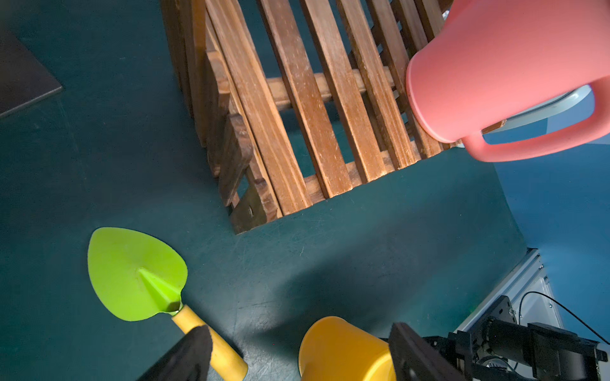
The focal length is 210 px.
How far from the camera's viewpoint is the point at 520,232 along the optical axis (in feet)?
1.81

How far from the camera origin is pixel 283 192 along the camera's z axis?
14.1 centimetres

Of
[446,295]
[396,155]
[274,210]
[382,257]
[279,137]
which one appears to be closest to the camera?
[274,210]

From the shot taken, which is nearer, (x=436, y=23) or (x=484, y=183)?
(x=436, y=23)

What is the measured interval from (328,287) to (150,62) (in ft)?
1.16

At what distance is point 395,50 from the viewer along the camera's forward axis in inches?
8.24

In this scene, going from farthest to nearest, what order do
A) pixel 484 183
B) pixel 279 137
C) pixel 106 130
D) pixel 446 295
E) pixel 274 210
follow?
1. pixel 484 183
2. pixel 446 295
3. pixel 106 130
4. pixel 279 137
5. pixel 274 210

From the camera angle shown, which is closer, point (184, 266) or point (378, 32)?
point (378, 32)

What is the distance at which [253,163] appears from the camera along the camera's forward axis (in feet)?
0.45

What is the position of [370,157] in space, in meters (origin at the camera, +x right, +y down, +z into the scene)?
(0.057, -0.034, 0.177)

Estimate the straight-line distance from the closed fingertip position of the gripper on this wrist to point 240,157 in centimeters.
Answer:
8.8

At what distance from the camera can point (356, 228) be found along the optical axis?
34.4cm

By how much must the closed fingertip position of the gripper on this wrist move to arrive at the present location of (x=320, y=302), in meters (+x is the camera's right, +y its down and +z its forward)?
(0.026, 0.084, 0.208)

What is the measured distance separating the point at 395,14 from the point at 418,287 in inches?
15.04

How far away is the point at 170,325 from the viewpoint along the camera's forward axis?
230 mm

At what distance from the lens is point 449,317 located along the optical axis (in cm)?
40.8

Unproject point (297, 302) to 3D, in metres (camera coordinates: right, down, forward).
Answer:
(-0.005, 0.129, 0.291)

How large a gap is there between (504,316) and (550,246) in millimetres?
220

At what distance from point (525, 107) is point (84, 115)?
1.319 feet

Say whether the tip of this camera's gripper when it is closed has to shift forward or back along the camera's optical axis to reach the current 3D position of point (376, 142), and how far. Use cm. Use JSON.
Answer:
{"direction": "forward", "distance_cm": 8.7}

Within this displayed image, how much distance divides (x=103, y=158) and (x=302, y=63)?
22.7 centimetres

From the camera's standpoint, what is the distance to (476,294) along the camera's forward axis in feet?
1.47

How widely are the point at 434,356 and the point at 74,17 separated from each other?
1.329 feet

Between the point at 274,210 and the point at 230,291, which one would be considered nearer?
the point at 274,210

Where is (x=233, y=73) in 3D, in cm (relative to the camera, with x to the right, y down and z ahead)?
(-4.4, -7.7, 13.7)

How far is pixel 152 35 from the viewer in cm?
25.9

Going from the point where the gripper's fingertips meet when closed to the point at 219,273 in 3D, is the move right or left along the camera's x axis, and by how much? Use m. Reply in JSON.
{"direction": "left", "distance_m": 0.099}
